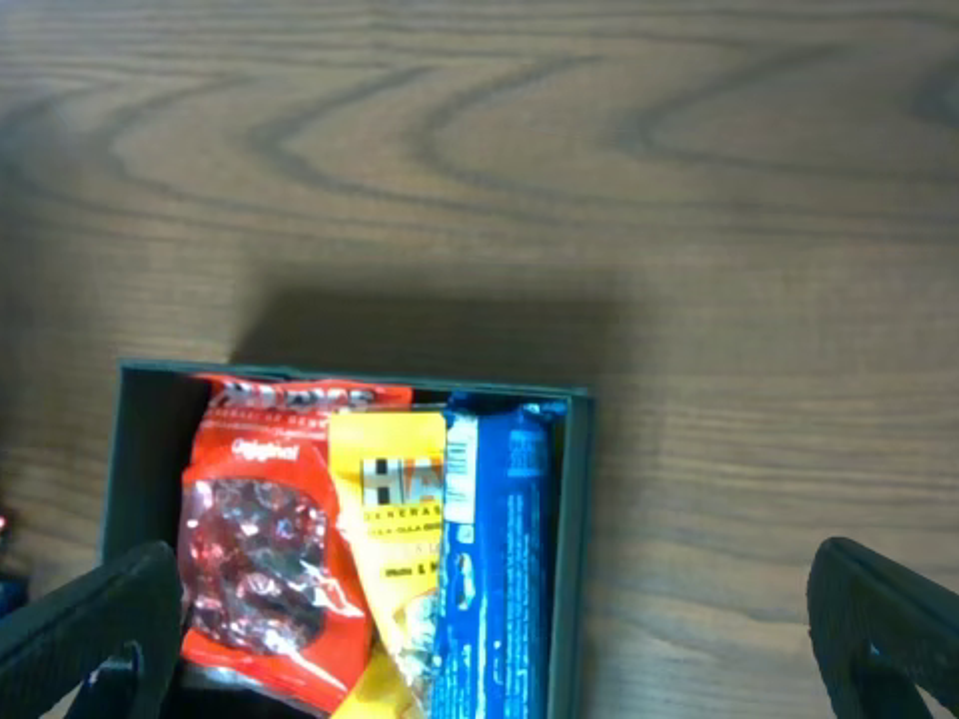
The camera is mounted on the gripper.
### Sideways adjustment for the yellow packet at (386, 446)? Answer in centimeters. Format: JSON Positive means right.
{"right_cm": -4.4}

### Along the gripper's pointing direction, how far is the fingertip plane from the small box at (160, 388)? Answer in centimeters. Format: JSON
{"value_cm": 18.9}

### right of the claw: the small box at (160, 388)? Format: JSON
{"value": false}

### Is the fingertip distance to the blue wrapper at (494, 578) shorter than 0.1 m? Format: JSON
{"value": false}

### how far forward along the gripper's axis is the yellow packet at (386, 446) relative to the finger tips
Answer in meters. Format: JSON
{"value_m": 0.168}

